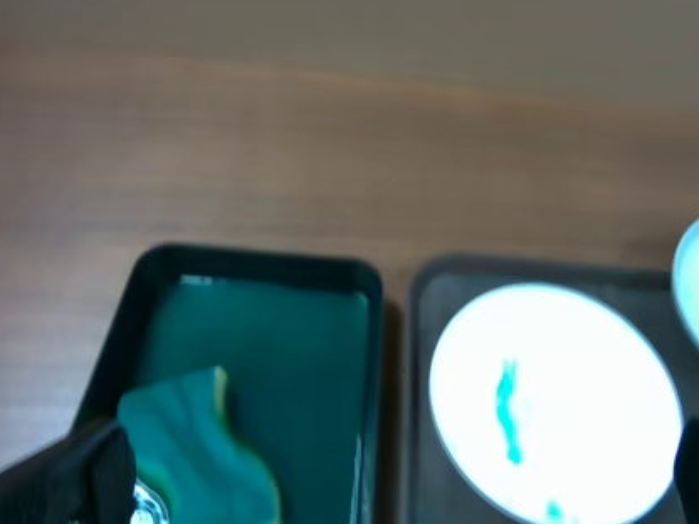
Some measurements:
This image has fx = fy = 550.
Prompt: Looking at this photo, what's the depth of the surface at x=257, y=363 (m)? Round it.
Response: roughly 0.41 m

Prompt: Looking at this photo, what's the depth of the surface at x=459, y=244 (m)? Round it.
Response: roughly 0.49 m

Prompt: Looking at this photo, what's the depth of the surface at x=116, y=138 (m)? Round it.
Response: roughly 0.55 m

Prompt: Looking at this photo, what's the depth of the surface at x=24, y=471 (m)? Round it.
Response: roughly 0.08 m

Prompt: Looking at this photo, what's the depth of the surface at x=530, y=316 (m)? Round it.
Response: roughly 0.42 m

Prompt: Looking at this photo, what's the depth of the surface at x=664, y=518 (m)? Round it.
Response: roughly 0.35 m

